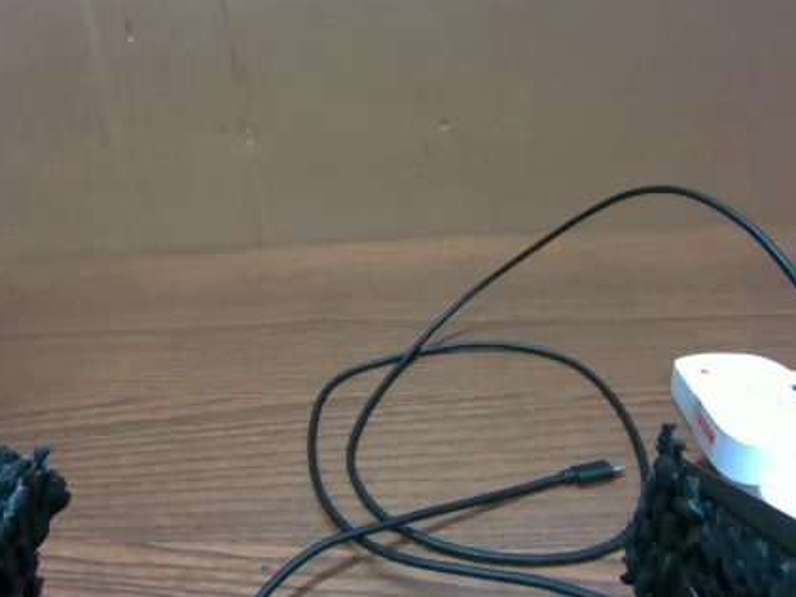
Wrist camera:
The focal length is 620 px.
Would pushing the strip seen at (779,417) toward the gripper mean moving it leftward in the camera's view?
Yes

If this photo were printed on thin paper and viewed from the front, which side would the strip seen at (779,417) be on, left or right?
Right

